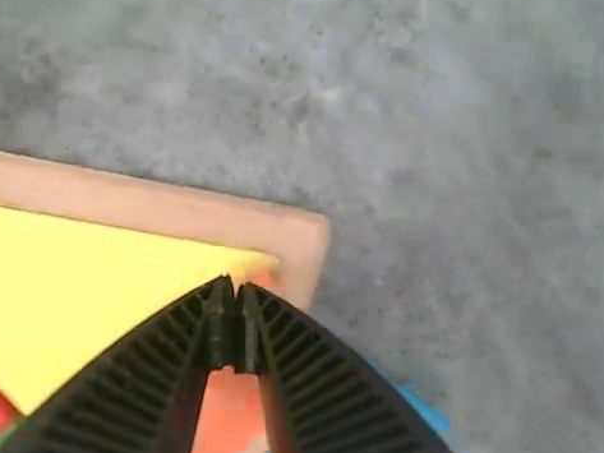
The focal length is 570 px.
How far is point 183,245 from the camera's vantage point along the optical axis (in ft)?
0.460

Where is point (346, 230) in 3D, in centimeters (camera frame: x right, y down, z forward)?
(1.1, 0.1, 14.6)

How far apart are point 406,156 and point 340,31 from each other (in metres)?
0.034

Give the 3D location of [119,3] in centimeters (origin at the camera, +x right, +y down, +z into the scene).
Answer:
(-4.2, -5.1, 12.8)

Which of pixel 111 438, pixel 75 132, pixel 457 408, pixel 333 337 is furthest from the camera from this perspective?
pixel 457 408

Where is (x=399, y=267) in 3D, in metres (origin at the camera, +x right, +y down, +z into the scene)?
(0.025, 0.010, 0.150)

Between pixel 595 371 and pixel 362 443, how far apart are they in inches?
4.19

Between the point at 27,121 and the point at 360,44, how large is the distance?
0.081m

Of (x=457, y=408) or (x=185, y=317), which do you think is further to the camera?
(x=457, y=408)

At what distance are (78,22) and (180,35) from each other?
2.3 cm

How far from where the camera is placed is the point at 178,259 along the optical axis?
14.1 centimetres

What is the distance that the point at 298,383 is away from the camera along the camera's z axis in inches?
3.92

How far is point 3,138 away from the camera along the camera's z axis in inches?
5.22

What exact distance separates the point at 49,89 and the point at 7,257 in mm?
41

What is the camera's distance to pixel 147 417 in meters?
0.090

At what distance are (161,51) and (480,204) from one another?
0.286 ft

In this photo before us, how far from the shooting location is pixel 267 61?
13.5 centimetres

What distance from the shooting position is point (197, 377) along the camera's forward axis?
0.365 ft

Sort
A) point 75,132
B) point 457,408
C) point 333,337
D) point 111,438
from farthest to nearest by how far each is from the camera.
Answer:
point 457,408 → point 75,132 → point 333,337 → point 111,438

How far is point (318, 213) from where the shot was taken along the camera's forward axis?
14.4cm

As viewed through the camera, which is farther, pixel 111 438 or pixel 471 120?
pixel 471 120

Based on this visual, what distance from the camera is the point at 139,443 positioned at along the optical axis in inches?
3.35
